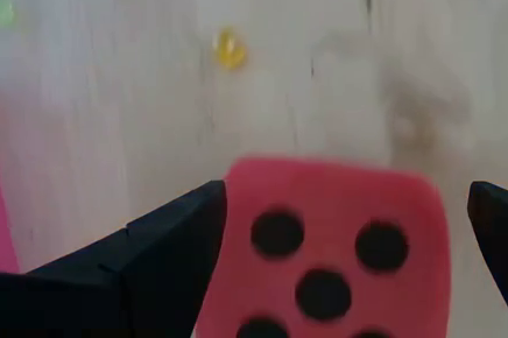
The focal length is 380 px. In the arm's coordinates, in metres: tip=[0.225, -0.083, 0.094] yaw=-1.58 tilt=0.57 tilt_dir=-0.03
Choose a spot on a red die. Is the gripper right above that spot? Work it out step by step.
Red die: at (332, 269)
Spot straight below the gripper: (325, 206)
Gap right in the image ~ 0.004 m
Gap up in the image ~ -0.034 m
Image right, in the arm's axes = (cos(yaw), sin(yaw)) = (cos(-1.58), sin(-1.58)) = (-0.009, -1.000)
Image up, in the arm's axes = (-sin(yaw), cos(yaw)) = (1.000, -0.009)
Move = gap right * image right + gap up * image up = 0.004 * (-0.009, -1.000) + (-0.034) * (1.000, -0.009) = (-0.034, -0.004) m
New position = tip + move = (0.225, -0.083) + (-0.034, -0.004) = (0.191, -0.087) m
Distance to move = sqrt((-0.034)**2 + (-0.004)**2) = 0.034 m
Lined up (within 0.02 m)? 0.034 >= 0.02, so no
